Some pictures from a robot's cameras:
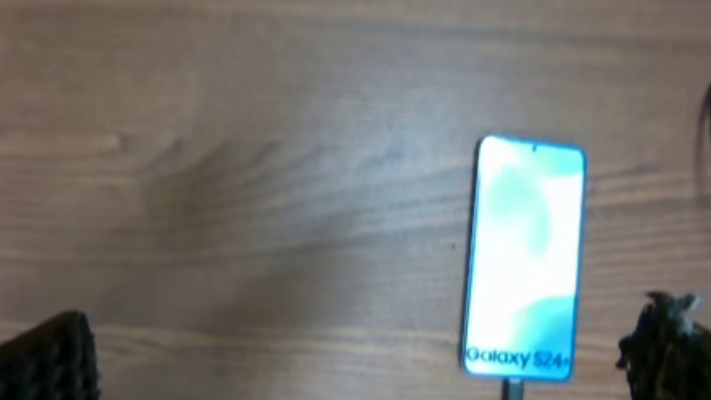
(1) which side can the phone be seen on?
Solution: Right
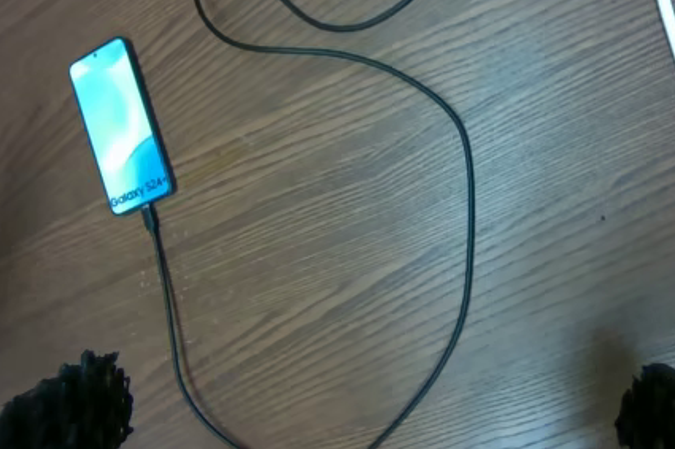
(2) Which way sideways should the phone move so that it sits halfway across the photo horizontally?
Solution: Right
